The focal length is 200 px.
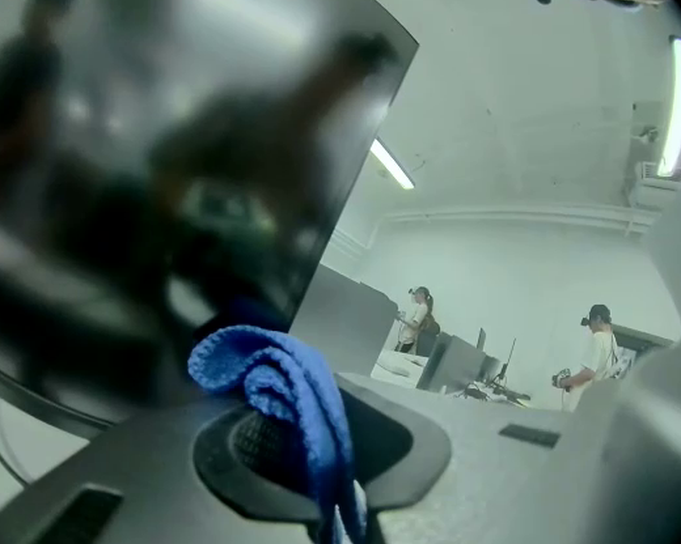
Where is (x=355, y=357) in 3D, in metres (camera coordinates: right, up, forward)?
(0.031, -0.162, 0.356)

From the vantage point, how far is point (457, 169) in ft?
8.793

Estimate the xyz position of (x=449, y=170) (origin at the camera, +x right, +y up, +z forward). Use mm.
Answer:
(1732, 1581, 2772)

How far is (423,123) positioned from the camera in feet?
7.232

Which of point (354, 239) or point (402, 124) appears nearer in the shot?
point (402, 124)

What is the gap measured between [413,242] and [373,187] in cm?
133.0

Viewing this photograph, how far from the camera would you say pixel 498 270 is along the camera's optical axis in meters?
2.449

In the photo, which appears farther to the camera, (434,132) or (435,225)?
(435,225)

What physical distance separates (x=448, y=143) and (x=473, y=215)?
109.3 cm

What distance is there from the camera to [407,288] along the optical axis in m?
3.370

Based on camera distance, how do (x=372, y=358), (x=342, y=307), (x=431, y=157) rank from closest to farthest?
1. (x=342, y=307)
2. (x=372, y=358)
3. (x=431, y=157)

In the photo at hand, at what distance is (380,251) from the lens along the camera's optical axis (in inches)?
159.65

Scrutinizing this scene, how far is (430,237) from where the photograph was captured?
11.039 ft

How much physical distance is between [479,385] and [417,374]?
0.765 metres

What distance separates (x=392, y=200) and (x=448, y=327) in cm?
269.1

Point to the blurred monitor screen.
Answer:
[147,171]

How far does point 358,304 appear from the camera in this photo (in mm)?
342

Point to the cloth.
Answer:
(287, 400)

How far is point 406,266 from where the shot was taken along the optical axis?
11.541 ft
